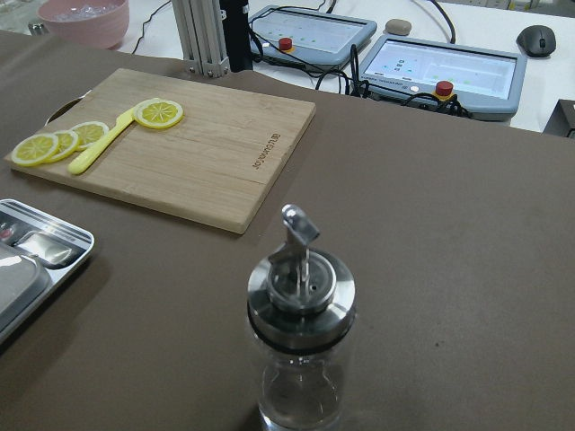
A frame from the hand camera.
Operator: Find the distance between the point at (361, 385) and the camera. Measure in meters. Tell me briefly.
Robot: Close to 0.325 m.
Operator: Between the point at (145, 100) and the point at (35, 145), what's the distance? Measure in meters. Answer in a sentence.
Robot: I get 0.155 m.
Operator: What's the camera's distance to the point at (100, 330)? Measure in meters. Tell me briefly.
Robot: 0.364 m or so.
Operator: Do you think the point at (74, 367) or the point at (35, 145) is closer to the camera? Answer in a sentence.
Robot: The point at (74, 367) is closest.
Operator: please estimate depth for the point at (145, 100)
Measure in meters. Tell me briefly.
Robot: Looks like 0.591 m.
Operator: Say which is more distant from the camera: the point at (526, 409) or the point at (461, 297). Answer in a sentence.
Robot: The point at (461, 297) is more distant.
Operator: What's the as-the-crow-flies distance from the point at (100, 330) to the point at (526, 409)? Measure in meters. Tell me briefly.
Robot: Roughly 0.350 m in a straight line.
